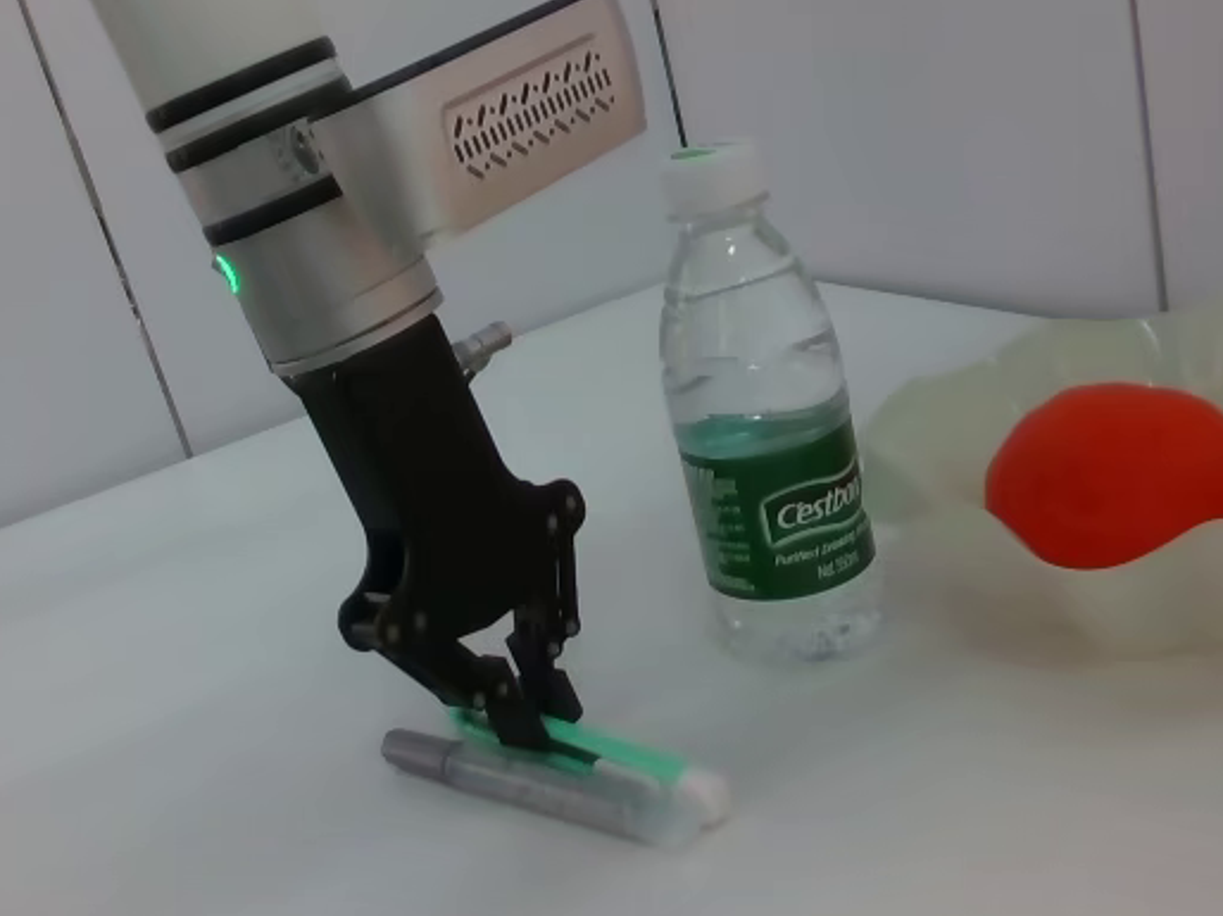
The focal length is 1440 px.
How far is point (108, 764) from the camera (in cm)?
56.5
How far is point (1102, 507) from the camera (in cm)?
46.5
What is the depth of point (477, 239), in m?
1.00
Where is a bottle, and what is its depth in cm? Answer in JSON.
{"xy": [757, 400], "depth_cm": 46.4}
